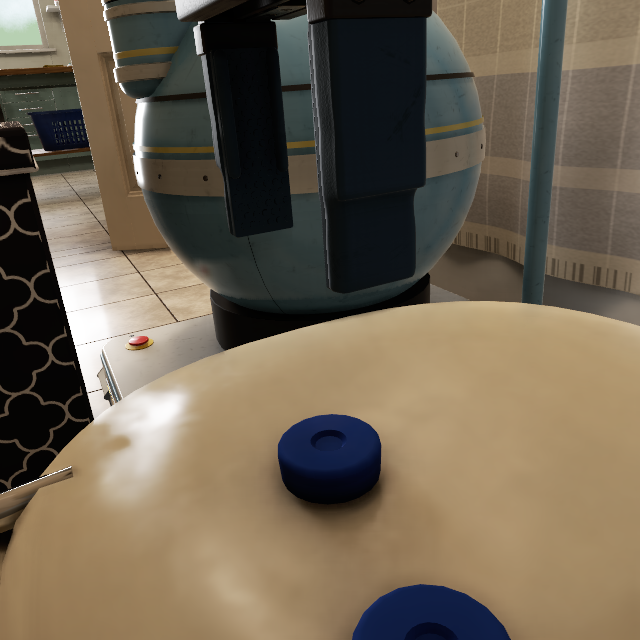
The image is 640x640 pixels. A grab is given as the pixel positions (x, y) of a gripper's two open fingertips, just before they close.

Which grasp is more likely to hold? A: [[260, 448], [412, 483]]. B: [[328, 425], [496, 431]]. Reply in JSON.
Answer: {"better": "A", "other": "slips"}

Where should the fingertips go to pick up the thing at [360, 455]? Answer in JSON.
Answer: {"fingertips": [[256, 472], [405, 459]]}

